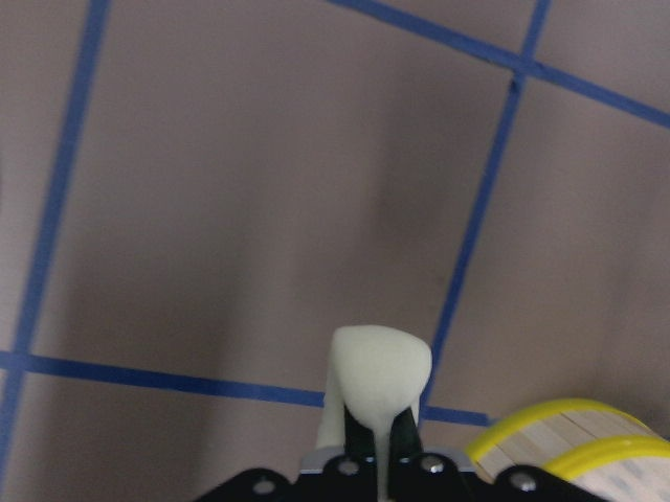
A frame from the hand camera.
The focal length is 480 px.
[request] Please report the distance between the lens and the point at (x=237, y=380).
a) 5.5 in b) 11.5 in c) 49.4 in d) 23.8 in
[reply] b
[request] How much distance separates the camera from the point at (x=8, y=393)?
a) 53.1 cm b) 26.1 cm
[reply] b
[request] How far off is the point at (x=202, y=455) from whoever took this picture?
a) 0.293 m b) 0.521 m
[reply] a
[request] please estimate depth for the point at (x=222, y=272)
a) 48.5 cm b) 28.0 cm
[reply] b
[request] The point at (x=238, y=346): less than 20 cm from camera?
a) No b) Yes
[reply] a
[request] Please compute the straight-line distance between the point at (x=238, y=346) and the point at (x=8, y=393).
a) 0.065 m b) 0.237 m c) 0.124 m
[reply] c
